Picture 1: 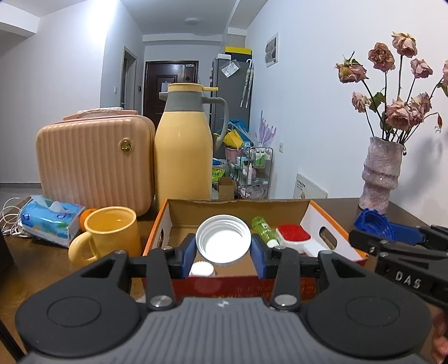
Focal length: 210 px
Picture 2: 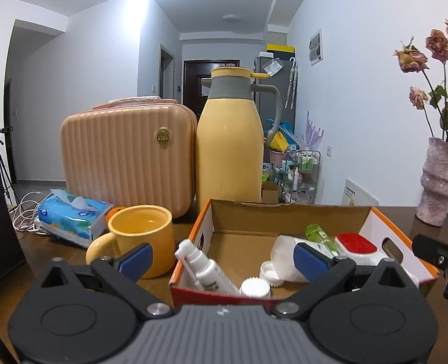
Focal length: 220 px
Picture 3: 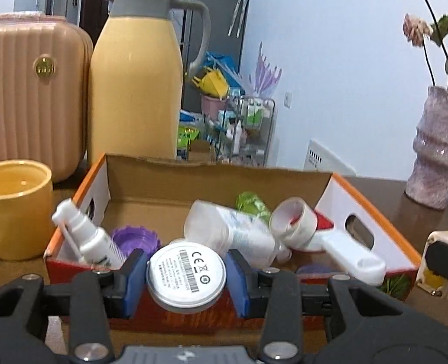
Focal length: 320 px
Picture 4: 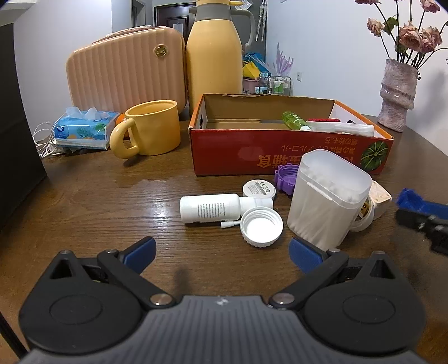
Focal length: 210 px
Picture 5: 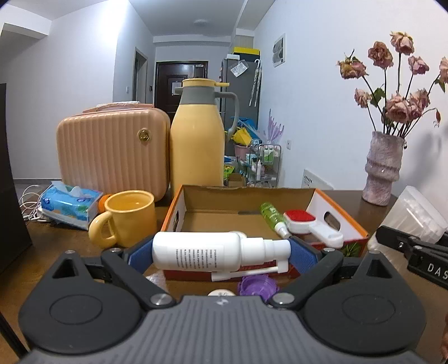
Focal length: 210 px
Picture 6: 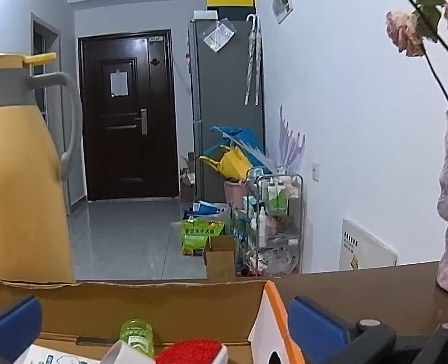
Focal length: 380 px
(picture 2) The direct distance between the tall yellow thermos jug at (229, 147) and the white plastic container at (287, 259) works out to 8.7 inches.
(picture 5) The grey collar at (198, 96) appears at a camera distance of 17.5 inches.
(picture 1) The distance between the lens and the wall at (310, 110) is 53.7 inches.
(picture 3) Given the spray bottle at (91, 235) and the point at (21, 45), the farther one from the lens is the point at (21, 45).
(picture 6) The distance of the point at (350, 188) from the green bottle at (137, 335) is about 47.8 inches.
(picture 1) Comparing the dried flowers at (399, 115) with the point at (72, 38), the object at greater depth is the point at (72, 38).
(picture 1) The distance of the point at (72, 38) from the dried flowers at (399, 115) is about 128.4 inches.
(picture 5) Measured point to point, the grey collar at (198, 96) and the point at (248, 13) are 119.0 inches apart.
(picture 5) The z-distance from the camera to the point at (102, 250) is 12.7 inches.
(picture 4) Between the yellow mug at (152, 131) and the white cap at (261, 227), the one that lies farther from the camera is the yellow mug.
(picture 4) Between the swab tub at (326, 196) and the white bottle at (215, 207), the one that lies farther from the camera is the white bottle.
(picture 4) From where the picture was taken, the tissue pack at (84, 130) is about 13.3 inches away.
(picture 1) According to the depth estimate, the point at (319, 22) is 42.1 inches from the camera.
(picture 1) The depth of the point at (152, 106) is 166.8 inches.
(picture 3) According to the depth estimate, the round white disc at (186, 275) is 5.5 inches from the camera.
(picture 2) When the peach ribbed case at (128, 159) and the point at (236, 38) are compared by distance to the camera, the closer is the peach ribbed case at (128, 159).
